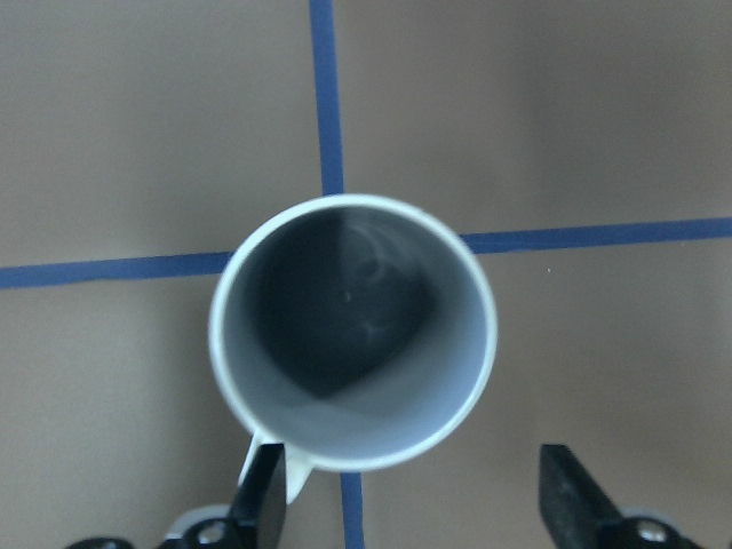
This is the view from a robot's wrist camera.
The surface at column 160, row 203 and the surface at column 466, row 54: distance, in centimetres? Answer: 15.5
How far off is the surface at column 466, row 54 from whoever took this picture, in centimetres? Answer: 24.4
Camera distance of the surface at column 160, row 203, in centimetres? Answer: 23.9
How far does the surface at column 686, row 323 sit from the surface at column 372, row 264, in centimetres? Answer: 16.0
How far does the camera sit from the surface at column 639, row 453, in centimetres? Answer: 26.7
